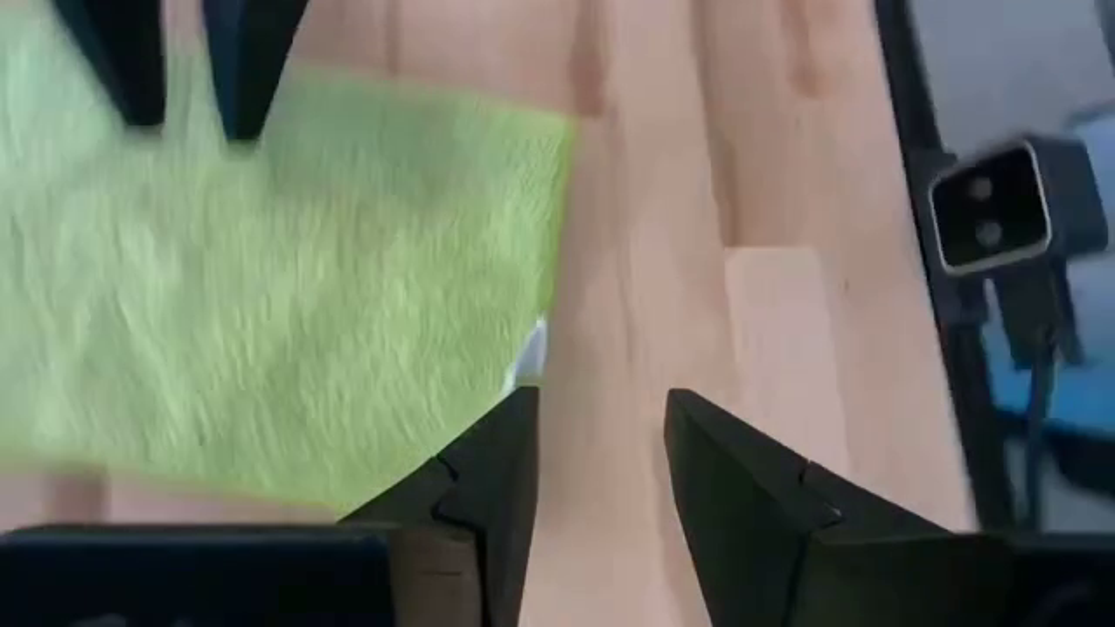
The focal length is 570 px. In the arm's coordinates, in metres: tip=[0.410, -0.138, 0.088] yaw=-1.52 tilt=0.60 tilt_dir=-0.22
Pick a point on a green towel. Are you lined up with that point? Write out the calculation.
Green towel: at (276, 296)
Going straight down, the gripper lands at: (544, 432)
Gap right in the picture ≈ -0.095 m
Gap up in the picture ≈ 0.046 m
Picture right, in the arm's axes = (cos(yaw), sin(yaw)) = (cos(-1.52), sin(-1.52)) = (0.051, -0.999)
Picture up, in the arm's axes = (-sin(yaw), cos(yaw)) = (0.999, 0.051)
Move = gap right × picture right + gap up × picture up = -0.095 × (0.051, -0.999) + 0.046 × (0.999, 0.051) = (0.041, 0.097) m
New position = tip + move = (0.410, -0.138) + (0.041, 0.097) = (0.451, -0.041) m
Distance to move = √(0.041² + 0.097²) = 0.105 m
Lined up (within 0.02 m)? 0.105 ≥ 0.02, so no
